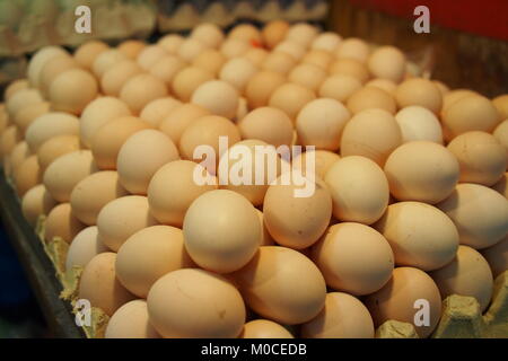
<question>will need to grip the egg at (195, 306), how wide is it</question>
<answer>3.8 centimetres</answer>
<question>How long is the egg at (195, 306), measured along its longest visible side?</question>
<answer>5.5 centimetres</answer>
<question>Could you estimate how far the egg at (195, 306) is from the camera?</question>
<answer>42.3 centimetres</answer>
